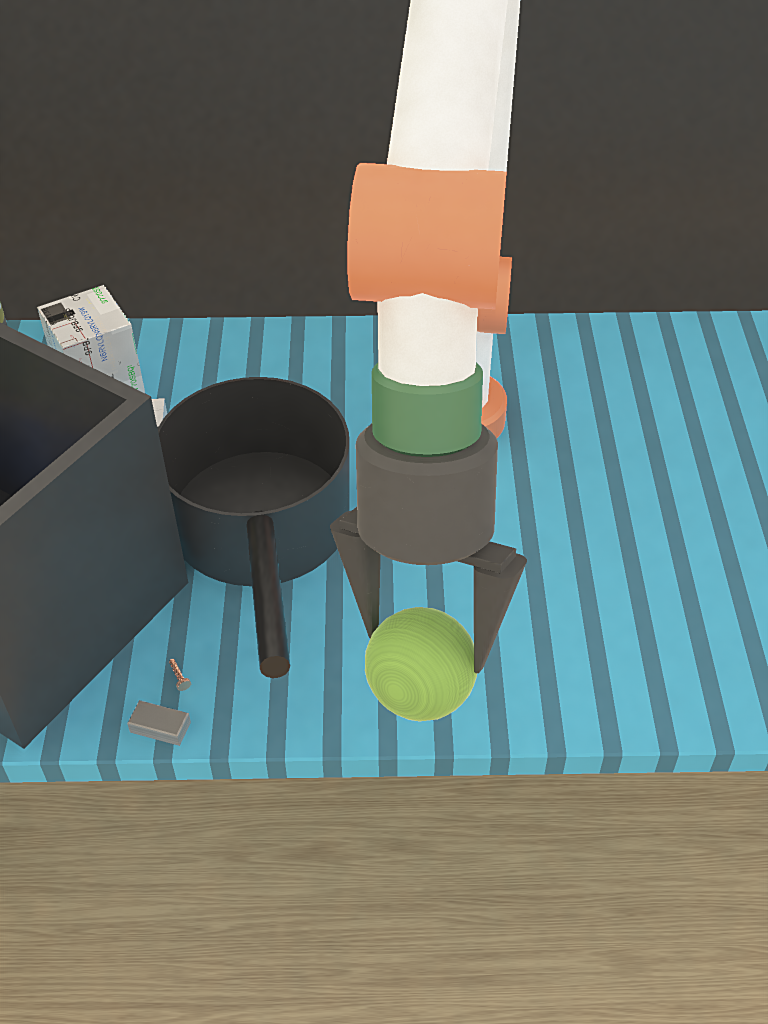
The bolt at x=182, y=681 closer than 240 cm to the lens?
Yes.

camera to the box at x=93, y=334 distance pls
112.9 cm.

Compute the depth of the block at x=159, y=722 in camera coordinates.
93.5 cm.

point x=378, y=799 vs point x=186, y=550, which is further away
Point x=378, y=799.

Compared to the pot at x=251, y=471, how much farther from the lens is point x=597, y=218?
32.0 cm.

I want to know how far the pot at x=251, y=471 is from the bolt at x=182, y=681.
24.6 cm.

